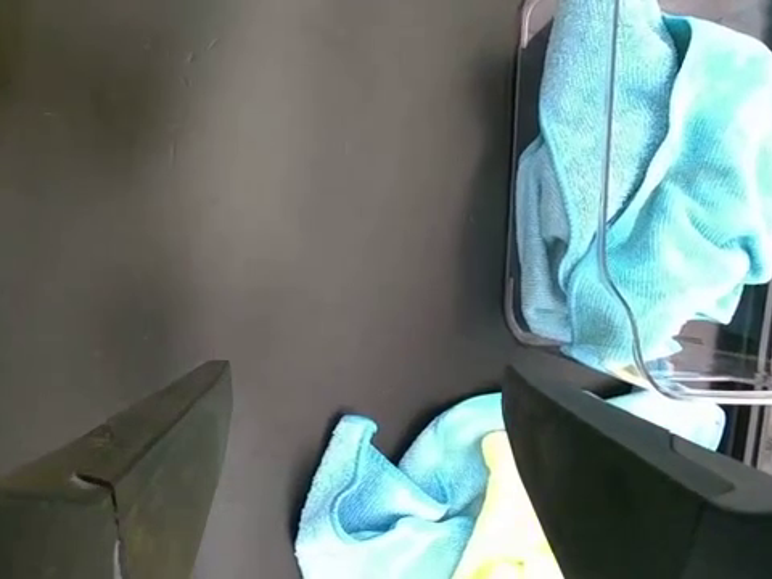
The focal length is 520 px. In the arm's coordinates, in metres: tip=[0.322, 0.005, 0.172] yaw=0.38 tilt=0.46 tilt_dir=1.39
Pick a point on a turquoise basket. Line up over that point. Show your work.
Turquoise basket: pixel (644, 192)
Spot straight below the gripper: (259, 334)
Gap right in the picture: about 0.192 m
Gap up in the picture: about 0.076 m
Picture right, in the arm's axes = (cos(yaw), sin(yaw)) = (cos(0.38), sin(0.38)) = (0.929, 0.371)
Picture up, in the arm's axes = (-sin(yaw), cos(yaw)) = (-0.371, 0.929)
Move = gap right * picture right + gap up * picture up = 0.192 * (0.929, 0.371) + 0.076 * (-0.371, 0.929) = (0.150, 0.142) m
Target = tip + move = (0.322, 0.005) + (0.150, 0.142) = (0.472, 0.147) m
Distance to move = sqrt(0.150^2 + 0.142^2) = 0.207 m
Lined up to begin with (within 0.02 m)? 0.207 >= 0.02, so no
